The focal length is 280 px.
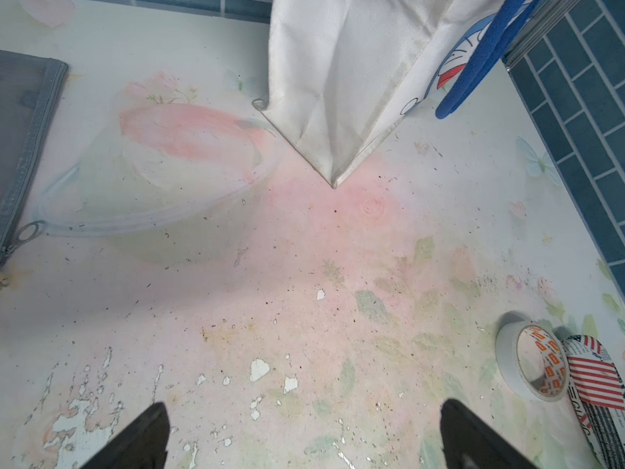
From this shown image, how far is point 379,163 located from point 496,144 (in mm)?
273

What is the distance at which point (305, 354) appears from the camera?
28.9 centimetres

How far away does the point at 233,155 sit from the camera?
0.344m

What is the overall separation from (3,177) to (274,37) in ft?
0.967

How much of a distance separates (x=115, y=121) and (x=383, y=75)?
294mm

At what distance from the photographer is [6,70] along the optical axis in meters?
0.293

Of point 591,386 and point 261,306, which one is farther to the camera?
point 591,386

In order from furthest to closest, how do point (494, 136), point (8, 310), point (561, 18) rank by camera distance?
point (561, 18) > point (494, 136) > point (8, 310)

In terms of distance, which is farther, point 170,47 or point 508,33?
point 170,47

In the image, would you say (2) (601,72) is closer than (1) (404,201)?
No

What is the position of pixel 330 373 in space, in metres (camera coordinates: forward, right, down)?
(0.290, 0.019, 0.140)

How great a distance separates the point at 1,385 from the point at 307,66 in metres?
0.391

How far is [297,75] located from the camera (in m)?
0.332

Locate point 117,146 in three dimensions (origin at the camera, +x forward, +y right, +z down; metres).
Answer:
(0.303, -0.215, -0.089)

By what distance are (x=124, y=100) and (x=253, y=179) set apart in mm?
170

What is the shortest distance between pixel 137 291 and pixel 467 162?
51.6 cm

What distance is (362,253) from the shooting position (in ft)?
1.162

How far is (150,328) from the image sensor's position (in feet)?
0.833

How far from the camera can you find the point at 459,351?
0.350m

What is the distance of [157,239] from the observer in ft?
0.928

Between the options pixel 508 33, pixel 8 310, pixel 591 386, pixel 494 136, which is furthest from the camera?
pixel 494 136

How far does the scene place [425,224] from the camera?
0.406 meters

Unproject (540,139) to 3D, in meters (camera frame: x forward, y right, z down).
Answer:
(0.582, 0.461, -0.177)
